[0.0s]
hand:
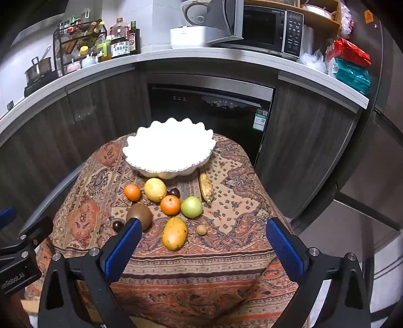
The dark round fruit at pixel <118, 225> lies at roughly thirty centimetres from the camera.
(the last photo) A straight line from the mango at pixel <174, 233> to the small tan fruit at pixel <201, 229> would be six centimetres long.
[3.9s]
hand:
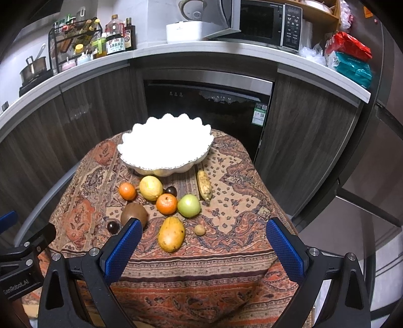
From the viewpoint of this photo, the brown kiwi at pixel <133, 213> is twenty-eight centimetres away.
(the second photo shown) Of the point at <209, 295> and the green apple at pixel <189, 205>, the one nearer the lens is the point at <209, 295>.
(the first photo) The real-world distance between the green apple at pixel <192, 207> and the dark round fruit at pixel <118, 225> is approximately eighteen centimetres.
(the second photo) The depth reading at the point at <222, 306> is twenty centimetres.
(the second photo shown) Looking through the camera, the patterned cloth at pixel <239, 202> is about thirty-six centimetres away.
